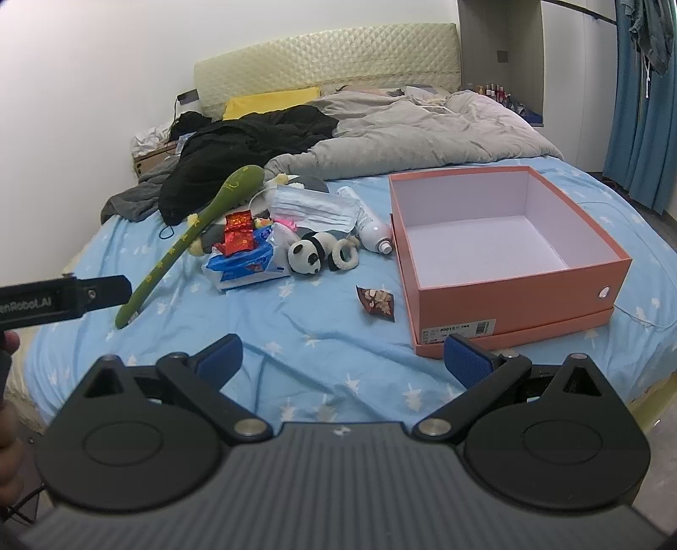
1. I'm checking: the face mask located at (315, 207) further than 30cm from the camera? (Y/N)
Y
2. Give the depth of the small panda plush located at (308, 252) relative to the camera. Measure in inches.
21.0
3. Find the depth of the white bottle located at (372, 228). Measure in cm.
56.8
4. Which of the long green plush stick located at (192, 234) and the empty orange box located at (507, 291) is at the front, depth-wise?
empty orange box
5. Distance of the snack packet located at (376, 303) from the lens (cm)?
44.7
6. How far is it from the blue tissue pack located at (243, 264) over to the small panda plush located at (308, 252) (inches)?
4.5
